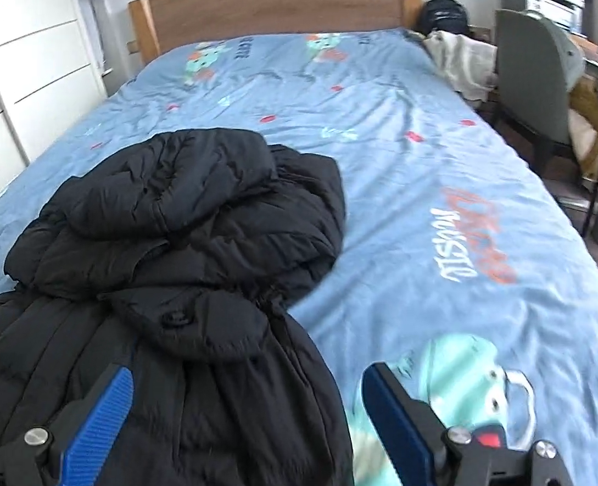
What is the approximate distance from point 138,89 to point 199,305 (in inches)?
55.05

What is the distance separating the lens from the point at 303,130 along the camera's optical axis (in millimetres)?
728

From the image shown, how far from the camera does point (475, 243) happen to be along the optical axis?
0.420 m

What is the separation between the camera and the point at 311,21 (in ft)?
4.814

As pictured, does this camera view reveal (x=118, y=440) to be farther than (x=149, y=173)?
No

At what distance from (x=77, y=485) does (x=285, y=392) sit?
0.212 metres

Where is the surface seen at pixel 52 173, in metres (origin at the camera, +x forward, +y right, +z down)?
(0.761, -0.689, -0.218)

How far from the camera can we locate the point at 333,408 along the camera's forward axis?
0.240 m

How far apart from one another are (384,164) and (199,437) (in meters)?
0.526

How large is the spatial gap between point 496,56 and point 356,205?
126.1 cm

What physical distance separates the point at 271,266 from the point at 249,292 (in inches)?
1.43

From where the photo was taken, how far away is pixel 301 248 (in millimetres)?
343

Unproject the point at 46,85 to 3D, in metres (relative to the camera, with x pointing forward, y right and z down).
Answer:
(1.157, -1.162, -0.810)

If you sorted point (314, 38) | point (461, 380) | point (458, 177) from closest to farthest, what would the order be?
point (461, 380), point (458, 177), point (314, 38)

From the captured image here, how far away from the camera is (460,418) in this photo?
0.251 meters

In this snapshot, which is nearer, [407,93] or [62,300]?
[62,300]

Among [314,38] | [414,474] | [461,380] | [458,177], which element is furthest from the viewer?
[314,38]

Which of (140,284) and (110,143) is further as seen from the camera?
(110,143)

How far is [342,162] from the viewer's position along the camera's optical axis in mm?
603

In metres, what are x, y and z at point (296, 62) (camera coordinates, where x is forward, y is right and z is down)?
(1.213, 0.015, -0.722)

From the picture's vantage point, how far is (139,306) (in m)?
0.294

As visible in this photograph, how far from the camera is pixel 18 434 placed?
19.1 centimetres

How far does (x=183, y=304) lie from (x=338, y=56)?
124.9 centimetres
